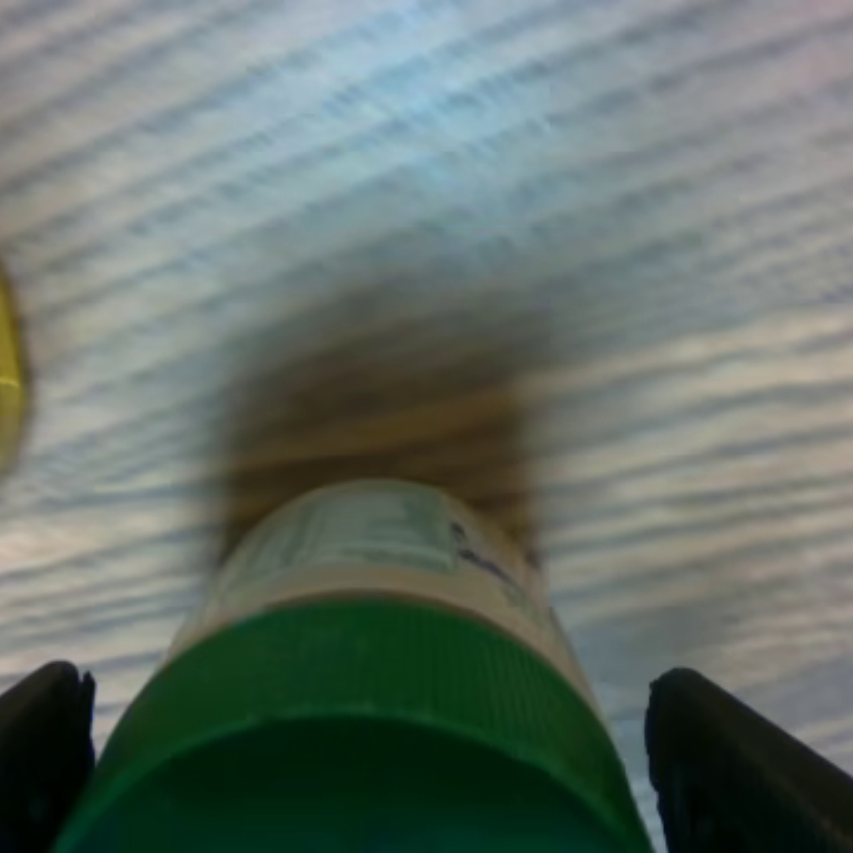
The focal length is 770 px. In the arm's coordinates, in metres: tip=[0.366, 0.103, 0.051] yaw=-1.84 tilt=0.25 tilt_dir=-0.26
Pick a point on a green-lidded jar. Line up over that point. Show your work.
Green-lidded jar: at (363, 714)
Spot straight below the gripper: (389, 705)
Gap right in the picture: about -0.002 m
Gap up in the picture: about 0.012 m
Picture right, in the arm's axes = (cos(yaw), sin(yaw)) = (cos(-1.84), sin(-1.84)) = (-0.266, -0.964)
Picture up, in the arm's axes = (-sin(yaw), cos(yaw)) = (0.964, -0.266)
Move = gap right * picture right + gap up * picture up = -0.002 * (-0.266, -0.964) + 0.012 * (0.964, -0.266) = (0.012, -0.001) m
Goal = tip + move = (0.366, 0.103) + (0.012, -0.001) = (0.378, 0.102) m
Distance to move = sqrt(0.012^2 + (-0.001)^2) = 0.012 m
Lined up already (within 0.02 m)? 0.012 < 0.02, so yes
